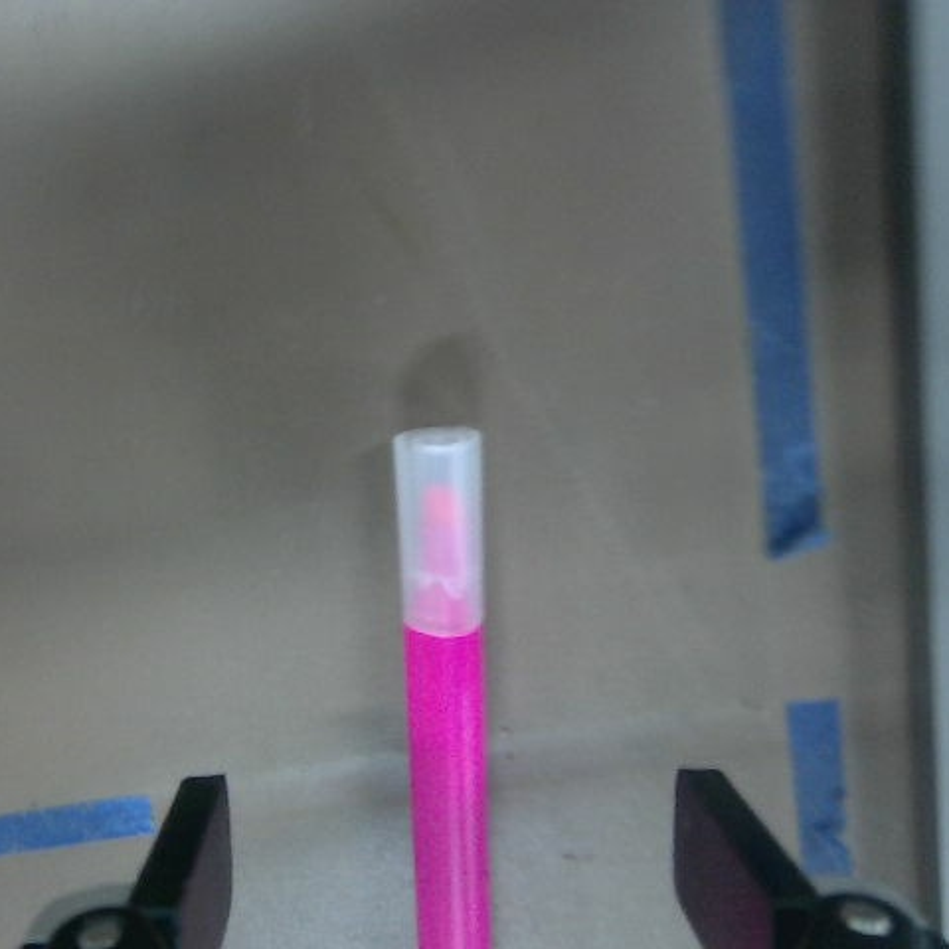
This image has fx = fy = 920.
Only counting the approach direction, the pink pen at (435,459) is forward of the fingertip plane by 0.9 centimeters.
To face the pink pen at (435,459) head-on, the hand should translate 0.2 centimeters left and 6.0 centimeters up.
